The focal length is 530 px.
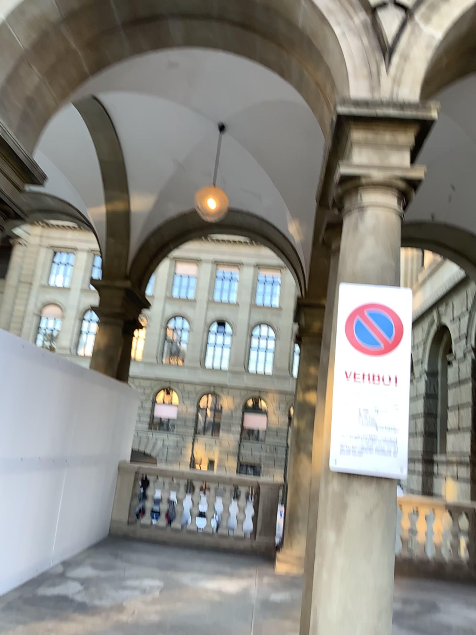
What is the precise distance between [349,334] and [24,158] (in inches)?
117

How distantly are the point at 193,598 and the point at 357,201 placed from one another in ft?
13.1

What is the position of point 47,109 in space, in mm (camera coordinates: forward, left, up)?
(4457, 1604, 1700)

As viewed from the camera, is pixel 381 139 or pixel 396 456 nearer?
pixel 396 456

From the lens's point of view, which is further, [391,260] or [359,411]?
[391,260]

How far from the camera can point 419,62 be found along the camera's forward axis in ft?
11.1

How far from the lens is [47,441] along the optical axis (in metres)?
4.93

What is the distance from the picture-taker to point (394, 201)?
3.19 m

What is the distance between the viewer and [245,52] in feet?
14.4

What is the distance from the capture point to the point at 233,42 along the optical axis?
4289mm

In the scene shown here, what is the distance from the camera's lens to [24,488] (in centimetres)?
461

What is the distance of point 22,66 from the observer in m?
3.98

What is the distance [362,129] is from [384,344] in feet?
4.55

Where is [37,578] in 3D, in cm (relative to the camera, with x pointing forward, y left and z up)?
(483, 183, -244)

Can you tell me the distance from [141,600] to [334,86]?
457 centimetres

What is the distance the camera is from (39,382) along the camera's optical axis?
4738 millimetres

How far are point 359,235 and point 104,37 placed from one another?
290cm

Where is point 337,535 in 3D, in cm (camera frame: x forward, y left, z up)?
(272, -52, -116)

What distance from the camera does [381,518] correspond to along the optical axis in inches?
104

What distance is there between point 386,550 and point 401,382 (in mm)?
851

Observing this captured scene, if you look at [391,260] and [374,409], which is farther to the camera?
[391,260]
